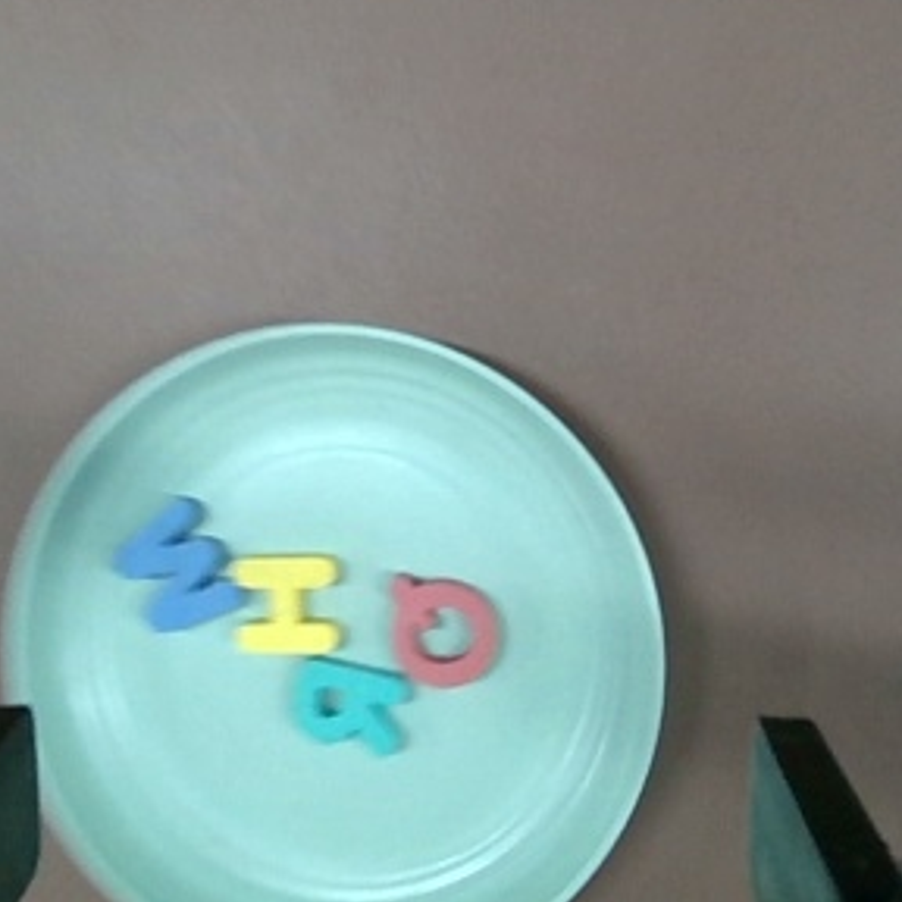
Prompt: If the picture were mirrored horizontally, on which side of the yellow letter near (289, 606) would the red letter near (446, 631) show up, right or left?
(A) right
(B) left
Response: (B) left

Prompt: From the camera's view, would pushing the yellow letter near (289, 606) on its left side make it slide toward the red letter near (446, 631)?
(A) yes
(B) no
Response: (A) yes

